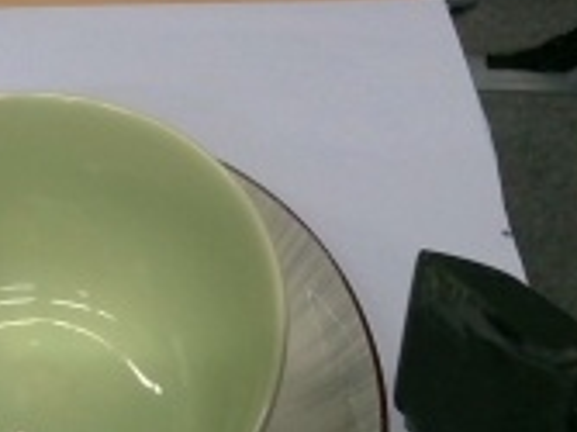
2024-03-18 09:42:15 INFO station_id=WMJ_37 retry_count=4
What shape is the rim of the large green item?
Round
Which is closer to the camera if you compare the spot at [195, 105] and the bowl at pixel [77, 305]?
the bowl at pixel [77, 305]
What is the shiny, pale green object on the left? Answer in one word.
Bowl
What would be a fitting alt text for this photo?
Crockery and a dark object on a white surface, seen from above.
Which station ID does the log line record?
WMJ_37
